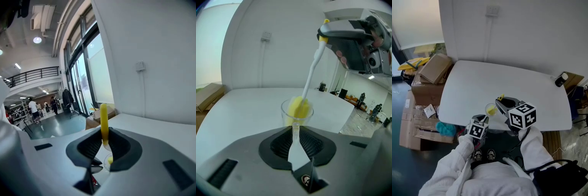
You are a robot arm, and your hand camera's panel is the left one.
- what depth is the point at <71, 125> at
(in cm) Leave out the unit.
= 215.7
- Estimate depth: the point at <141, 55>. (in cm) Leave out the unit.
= 35.0
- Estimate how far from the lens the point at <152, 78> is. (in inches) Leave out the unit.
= 13.4
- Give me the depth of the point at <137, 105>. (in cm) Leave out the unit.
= 50.3
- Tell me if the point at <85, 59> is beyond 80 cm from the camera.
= yes
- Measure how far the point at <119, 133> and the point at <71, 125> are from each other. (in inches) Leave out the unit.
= 101.6
